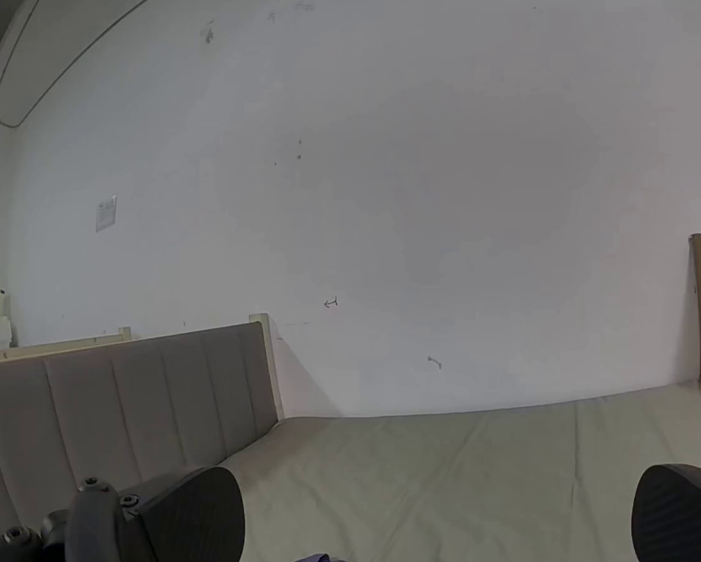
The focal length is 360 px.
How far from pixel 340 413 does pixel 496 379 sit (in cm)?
54.8

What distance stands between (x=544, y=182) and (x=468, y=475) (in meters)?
0.878

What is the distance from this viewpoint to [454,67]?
42.58 inches

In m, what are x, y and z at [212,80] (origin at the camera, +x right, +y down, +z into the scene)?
(-0.699, -0.928, 1.472)

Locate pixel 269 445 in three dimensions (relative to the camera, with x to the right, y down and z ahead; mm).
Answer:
(-257, 471, 971)

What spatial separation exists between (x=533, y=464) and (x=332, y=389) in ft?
2.451

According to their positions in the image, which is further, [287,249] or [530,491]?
[287,249]

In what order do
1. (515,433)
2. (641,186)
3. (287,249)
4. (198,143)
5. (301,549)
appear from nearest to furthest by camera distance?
(301,549) → (515,433) → (641,186) → (287,249) → (198,143)

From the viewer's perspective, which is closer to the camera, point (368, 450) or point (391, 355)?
point (368, 450)

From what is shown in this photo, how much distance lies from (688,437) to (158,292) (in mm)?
1925

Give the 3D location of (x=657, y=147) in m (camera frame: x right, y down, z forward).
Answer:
(0.987, -0.474, 0.821)

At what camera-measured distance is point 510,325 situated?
1.001 meters

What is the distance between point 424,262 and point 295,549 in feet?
2.840

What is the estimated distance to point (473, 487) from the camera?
571 millimetres

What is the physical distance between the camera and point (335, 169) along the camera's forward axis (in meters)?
1.219

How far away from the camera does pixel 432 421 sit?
0.981 metres

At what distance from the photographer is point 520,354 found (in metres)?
0.987

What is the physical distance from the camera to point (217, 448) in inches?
35.50

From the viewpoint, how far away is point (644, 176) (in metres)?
0.844

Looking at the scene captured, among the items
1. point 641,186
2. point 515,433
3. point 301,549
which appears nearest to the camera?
point 301,549

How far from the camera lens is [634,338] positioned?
2.794ft

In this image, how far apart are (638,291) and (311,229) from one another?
111.4cm
